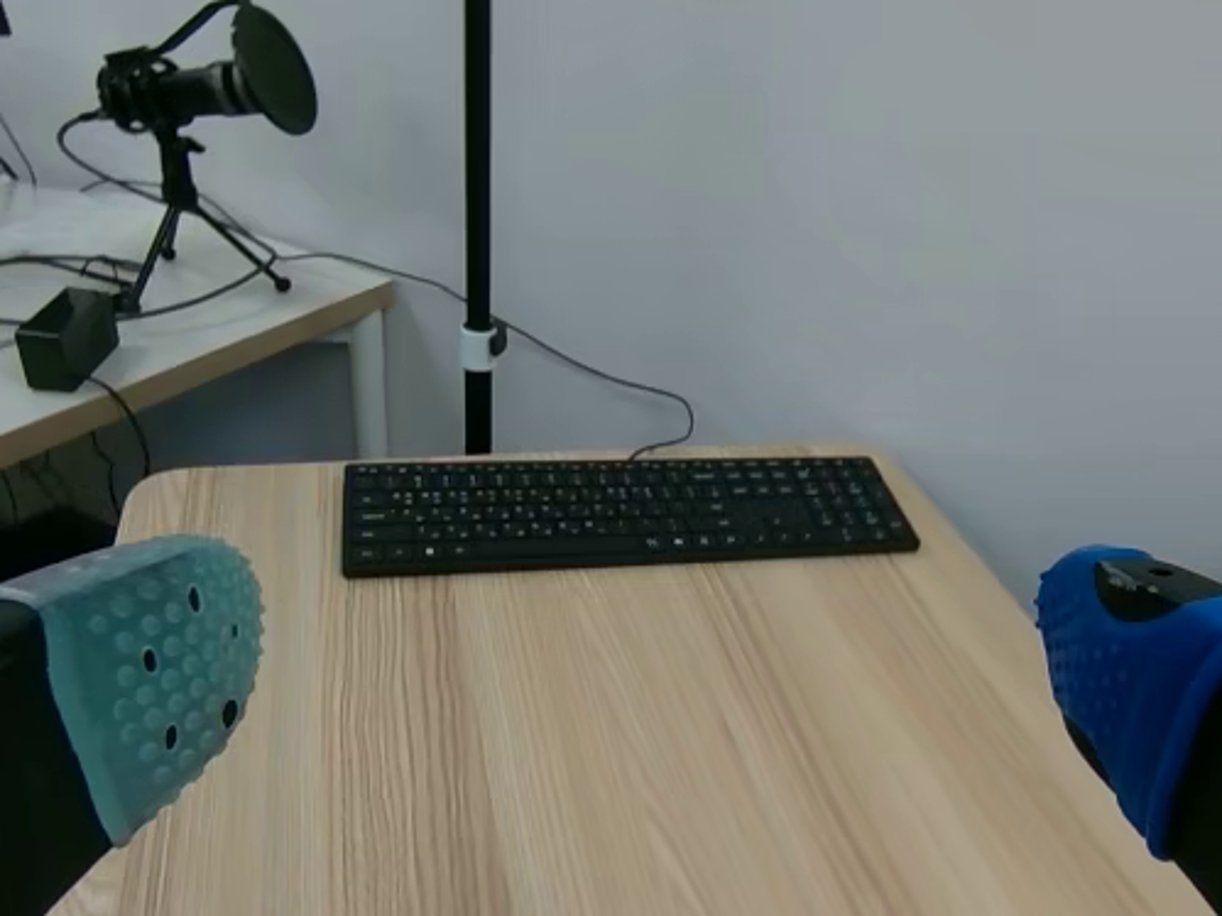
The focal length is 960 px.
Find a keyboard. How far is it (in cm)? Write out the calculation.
Location: (471, 515)
Edges: (343, 520), (901, 512)
Size in pixels = sqrt((901 - 343)^2 + (520 - 512)^2) = 558 px
Actual size ≈ 40.7 cm
Distance from the camera = focal length * actual size / size in pixels = 960 * 40.7 / 558 = 70.0 cm
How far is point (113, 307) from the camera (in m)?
0.79
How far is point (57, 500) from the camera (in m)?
1.05
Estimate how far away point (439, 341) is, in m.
1.00
